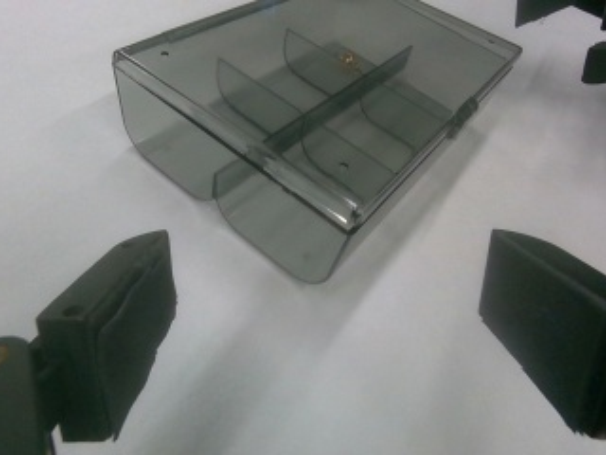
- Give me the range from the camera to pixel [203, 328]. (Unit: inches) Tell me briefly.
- Relative to the camera, pixel [203, 328] sits at a depth of 6.1 inches.
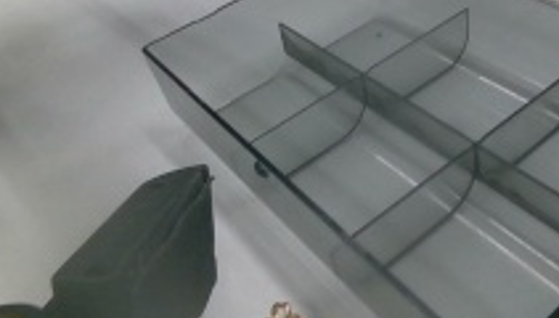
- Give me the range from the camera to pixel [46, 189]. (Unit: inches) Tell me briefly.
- Relative to the camera, pixel [46, 189] sits at a depth of 10.2 inches.
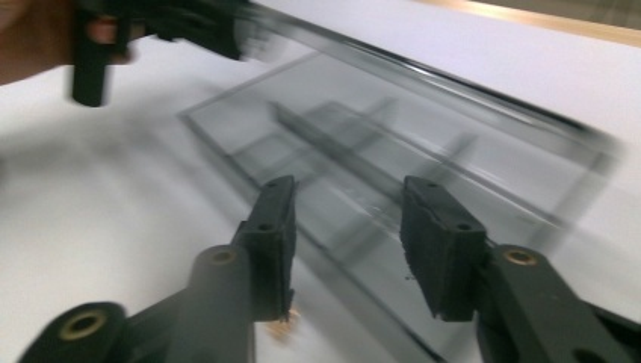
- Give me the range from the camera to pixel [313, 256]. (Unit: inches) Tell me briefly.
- Relative to the camera, pixel [313, 256] sits at a depth of 6.6 inches.
